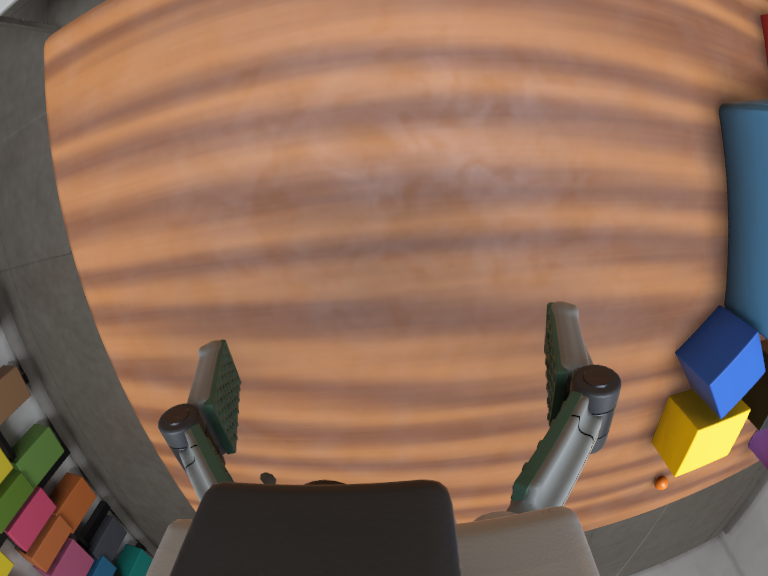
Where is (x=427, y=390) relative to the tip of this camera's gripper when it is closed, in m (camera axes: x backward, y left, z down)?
(-0.142, -0.035, 0.059)

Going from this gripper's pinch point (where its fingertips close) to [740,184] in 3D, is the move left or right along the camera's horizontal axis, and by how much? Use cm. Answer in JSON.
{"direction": "right", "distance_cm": 29.6}

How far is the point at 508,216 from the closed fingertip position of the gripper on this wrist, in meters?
0.14

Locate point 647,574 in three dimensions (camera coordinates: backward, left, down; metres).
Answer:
(-2.127, -2.454, 2.668)

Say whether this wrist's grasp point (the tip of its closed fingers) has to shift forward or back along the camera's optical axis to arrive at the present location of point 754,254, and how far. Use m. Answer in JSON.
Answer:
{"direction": "forward", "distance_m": 0.049}

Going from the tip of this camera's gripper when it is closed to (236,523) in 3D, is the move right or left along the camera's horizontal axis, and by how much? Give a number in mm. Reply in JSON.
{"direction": "left", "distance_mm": 17}

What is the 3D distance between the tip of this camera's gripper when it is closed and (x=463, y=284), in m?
0.12

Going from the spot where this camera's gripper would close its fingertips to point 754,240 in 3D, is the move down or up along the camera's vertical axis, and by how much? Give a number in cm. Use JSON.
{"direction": "up", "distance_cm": 6.5}

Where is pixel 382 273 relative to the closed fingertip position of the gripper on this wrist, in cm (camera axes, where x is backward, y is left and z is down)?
(-10.5, 0.1, -3.5)

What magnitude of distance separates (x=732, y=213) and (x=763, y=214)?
0.130 feet

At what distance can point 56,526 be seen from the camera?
3.704 ft

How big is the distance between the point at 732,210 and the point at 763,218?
39 mm

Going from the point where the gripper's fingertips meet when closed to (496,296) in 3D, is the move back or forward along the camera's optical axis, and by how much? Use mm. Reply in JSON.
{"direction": "forward", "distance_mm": 109}

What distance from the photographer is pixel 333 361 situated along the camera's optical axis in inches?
11.40

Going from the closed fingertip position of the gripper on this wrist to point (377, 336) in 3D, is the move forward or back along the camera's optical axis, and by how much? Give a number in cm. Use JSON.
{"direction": "forward", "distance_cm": 12.4}

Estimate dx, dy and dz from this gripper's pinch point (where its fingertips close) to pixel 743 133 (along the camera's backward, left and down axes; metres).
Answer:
(-0.022, -0.282, -0.147)

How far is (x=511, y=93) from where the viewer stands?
21.2 centimetres

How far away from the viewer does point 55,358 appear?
4.484 feet

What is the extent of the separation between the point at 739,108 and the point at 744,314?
0.603 ft

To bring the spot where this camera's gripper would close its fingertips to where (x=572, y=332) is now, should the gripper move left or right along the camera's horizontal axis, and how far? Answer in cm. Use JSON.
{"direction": "right", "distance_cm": 6.7}
